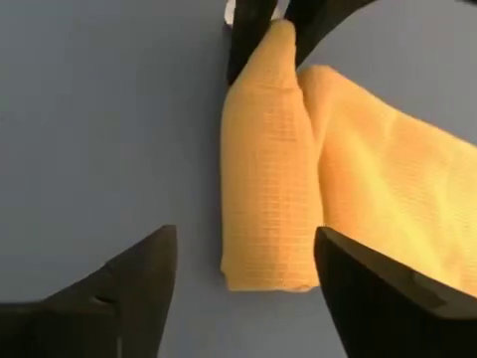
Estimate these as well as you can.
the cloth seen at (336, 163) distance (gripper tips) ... 113 millimetres
